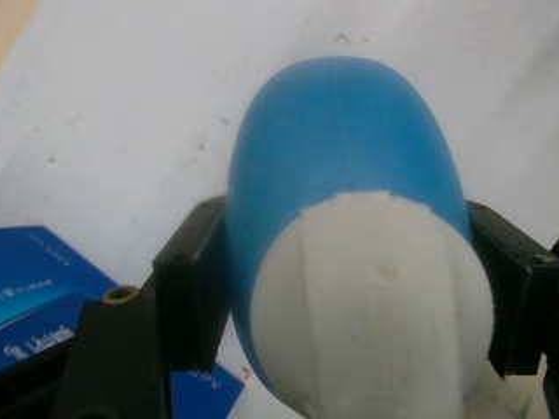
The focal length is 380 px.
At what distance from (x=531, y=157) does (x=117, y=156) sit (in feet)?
1.18

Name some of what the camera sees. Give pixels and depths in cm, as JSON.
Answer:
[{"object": "white cap", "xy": [374, 306], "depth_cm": 5.4}]

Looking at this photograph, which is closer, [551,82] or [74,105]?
[551,82]

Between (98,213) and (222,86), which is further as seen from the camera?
(98,213)

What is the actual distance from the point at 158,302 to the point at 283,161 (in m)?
0.04

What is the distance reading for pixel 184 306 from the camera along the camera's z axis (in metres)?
0.07

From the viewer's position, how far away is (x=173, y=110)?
0.35 meters

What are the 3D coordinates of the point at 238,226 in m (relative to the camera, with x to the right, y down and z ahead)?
(-0.009, 0.004, 0.082)

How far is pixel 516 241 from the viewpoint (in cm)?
7.8

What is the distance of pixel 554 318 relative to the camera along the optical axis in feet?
0.23

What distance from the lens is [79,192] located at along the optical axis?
1.199ft

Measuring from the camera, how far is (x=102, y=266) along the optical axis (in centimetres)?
36.3

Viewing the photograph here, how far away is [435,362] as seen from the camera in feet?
0.17

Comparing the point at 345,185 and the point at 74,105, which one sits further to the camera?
the point at 74,105

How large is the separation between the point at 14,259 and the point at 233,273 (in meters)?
0.29

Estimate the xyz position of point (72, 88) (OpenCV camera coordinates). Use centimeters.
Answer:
(-19.2, -11.3, 36.3)

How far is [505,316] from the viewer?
7.5 cm

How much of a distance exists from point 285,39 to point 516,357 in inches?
12.29
